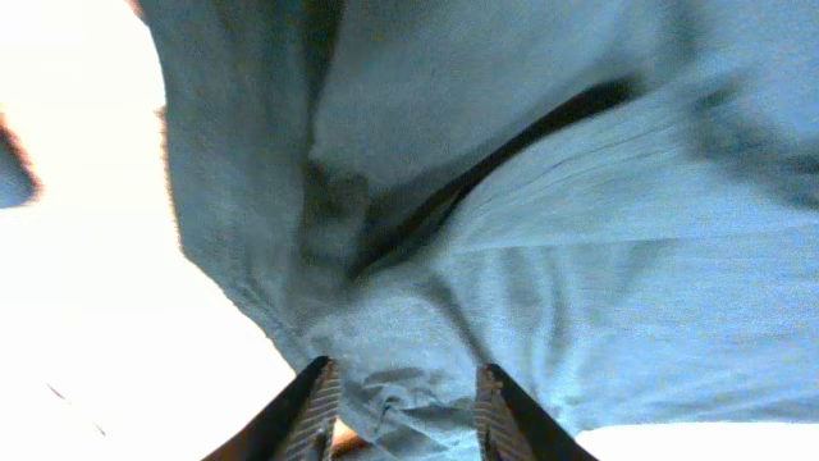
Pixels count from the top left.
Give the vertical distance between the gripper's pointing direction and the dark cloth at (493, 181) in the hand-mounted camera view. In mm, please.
Up: 16 mm.
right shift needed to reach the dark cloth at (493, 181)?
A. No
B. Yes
B. Yes
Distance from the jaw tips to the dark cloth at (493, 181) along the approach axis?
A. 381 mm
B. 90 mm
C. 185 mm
B. 90 mm
